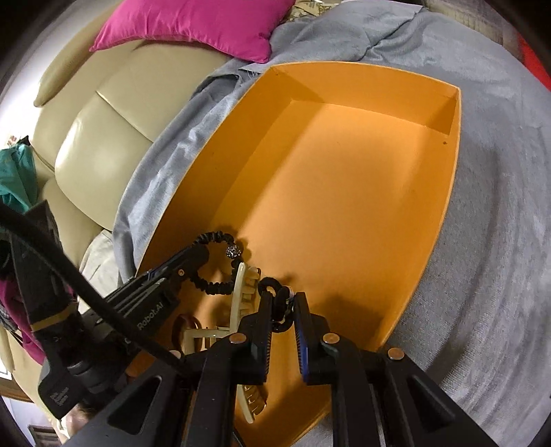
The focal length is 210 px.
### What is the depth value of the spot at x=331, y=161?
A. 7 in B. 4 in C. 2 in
A. 7 in

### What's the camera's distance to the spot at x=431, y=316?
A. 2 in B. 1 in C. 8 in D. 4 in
D. 4 in

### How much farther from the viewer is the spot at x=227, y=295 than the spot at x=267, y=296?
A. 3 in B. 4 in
A. 3 in

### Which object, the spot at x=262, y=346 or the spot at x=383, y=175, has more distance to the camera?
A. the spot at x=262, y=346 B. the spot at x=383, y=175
B. the spot at x=383, y=175

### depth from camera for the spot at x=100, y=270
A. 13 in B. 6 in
A. 13 in

